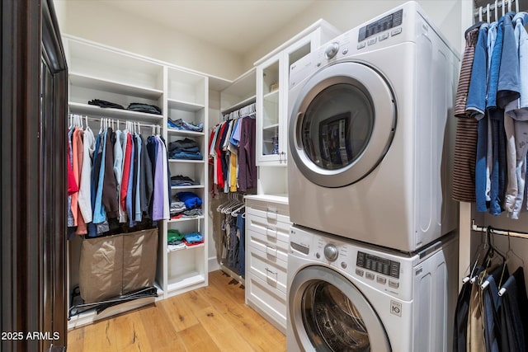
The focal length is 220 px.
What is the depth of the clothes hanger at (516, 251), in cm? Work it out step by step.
Edges: (515, 230), (515, 267)
Real size ≈ 16.5 cm
Size in the image = 267 − 230 = 37 px
Depth = focal length × real size / size in the image = 220 × 16.5 / 37 = 98.1 cm
